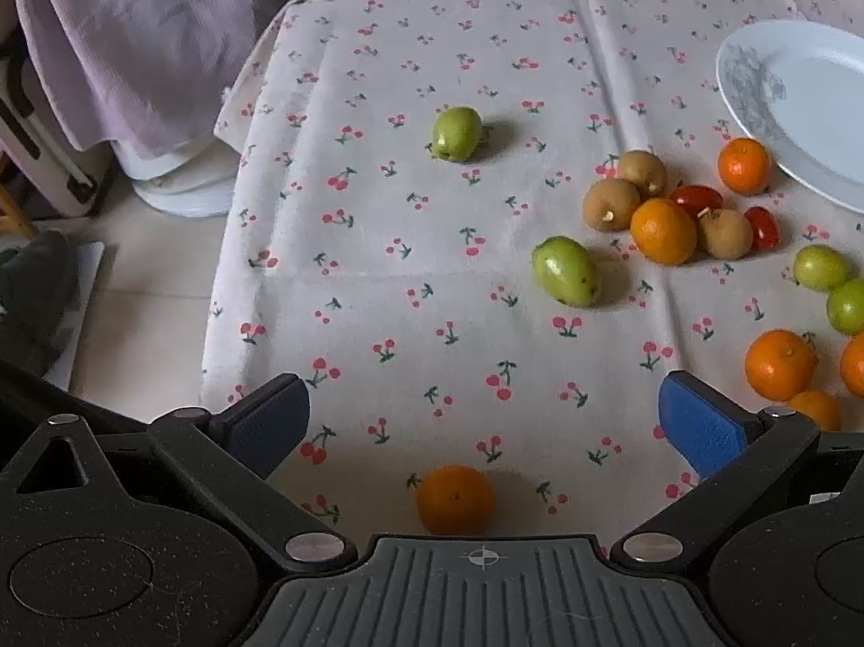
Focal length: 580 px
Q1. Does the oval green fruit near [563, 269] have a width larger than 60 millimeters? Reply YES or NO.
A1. NO.

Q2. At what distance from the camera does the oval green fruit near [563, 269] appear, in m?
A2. 0.259 meters.

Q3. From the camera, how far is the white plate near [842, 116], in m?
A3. 0.340 meters.

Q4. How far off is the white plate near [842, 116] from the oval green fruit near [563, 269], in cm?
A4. 24.9 centimeters.

